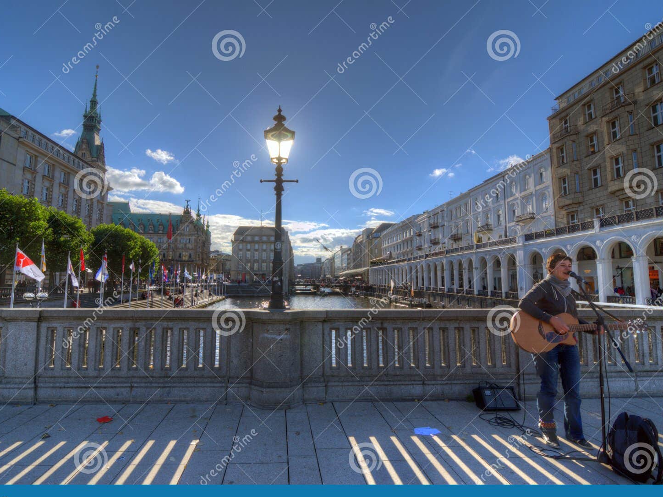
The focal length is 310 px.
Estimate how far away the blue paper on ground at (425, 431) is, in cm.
404.3
